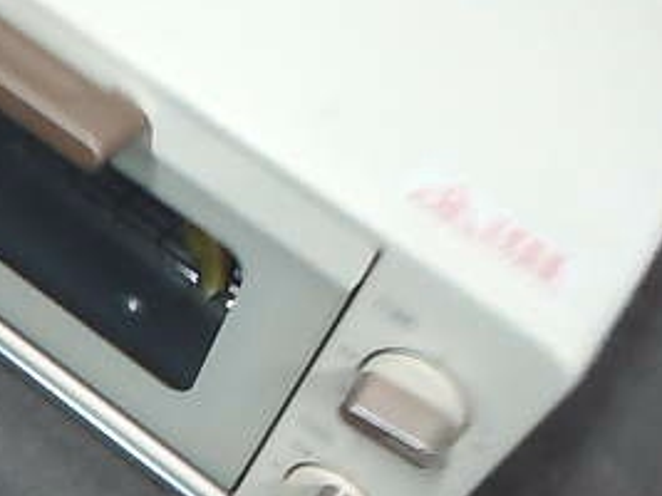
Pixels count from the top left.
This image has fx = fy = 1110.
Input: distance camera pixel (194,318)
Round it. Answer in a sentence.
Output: It's roughly 39 cm from the lens.
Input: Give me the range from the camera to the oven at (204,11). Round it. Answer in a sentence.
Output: The oven at (204,11) sits about 35 cm away.
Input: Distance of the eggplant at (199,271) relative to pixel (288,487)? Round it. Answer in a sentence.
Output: They're about 9 cm apart.
